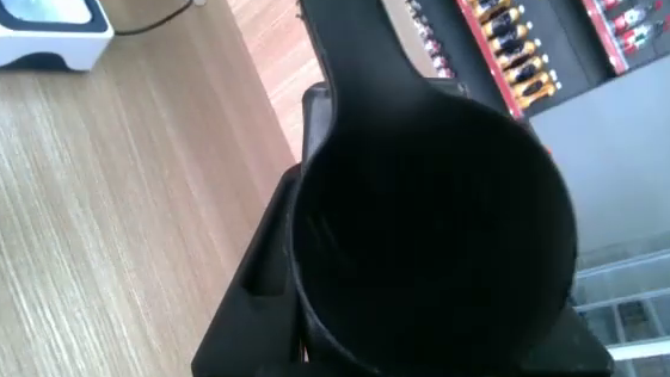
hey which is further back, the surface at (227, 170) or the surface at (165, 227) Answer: The surface at (227, 170).
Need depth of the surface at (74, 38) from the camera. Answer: 361 mm.
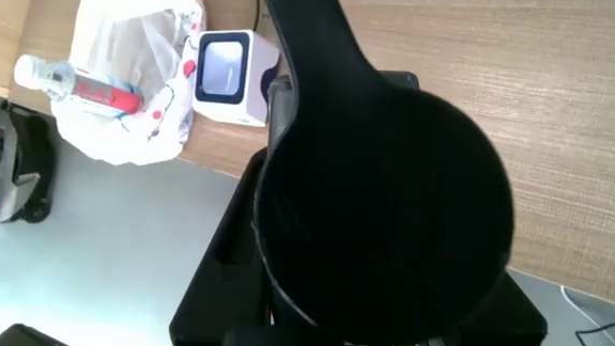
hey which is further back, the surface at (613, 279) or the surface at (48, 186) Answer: The surface at (48, 186).
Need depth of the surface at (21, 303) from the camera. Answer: 1909 mm.
